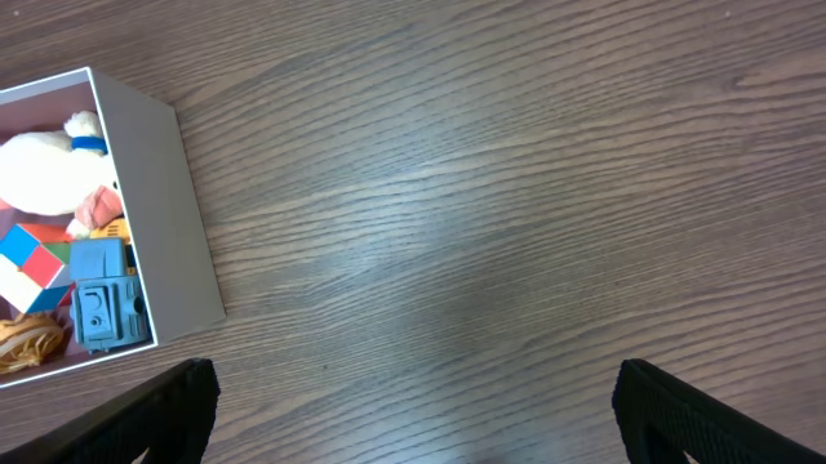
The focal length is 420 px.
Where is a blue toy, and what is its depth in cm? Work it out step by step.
Position in the image: (107, 295)
Edges: (95, 240), (115, 347)
Apparent size = sqrt((115 - 95)^2 + (347 - 240)^2) = 109 px
Real size ≈ 7.7 cm
Depth = focal length * real size / apparent size = 420 * 7.7 / 109 = 29.7 cm
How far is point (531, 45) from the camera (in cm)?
35.0
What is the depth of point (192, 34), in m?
0.364
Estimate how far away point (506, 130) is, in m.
0.350
